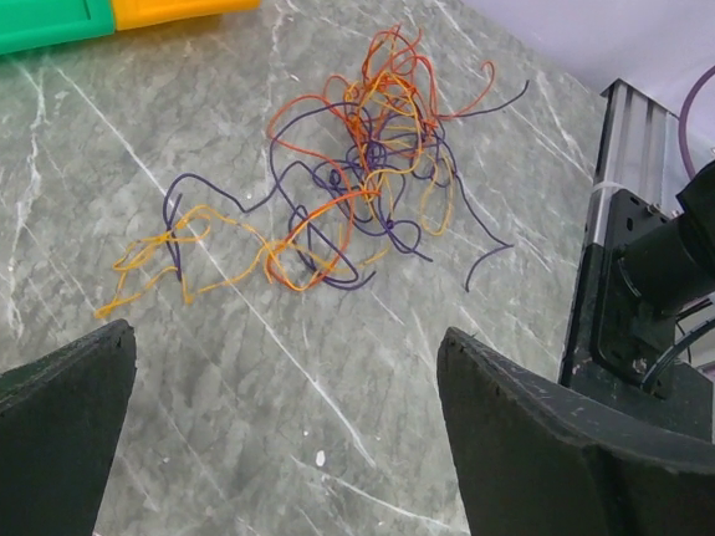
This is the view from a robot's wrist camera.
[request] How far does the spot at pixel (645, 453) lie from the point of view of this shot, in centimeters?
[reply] about 7.0 cm
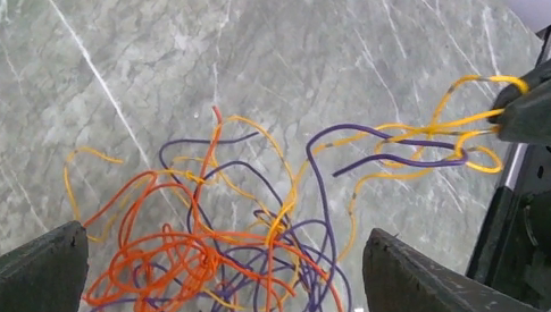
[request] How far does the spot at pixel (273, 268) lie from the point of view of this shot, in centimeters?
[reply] about 32.7 cm
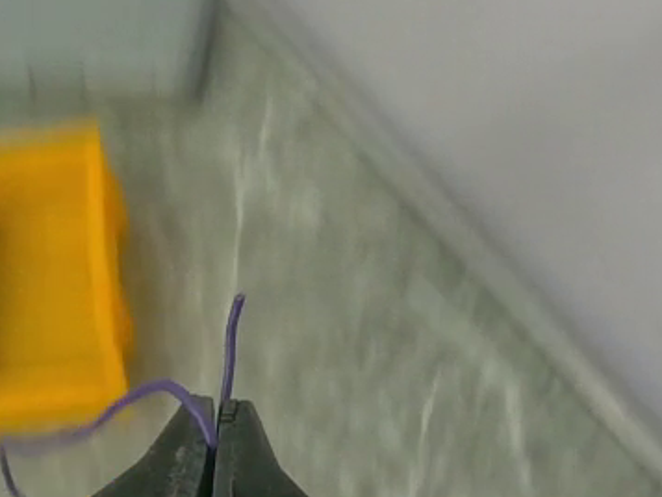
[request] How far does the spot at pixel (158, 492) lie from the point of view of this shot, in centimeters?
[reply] about 9.2 cm
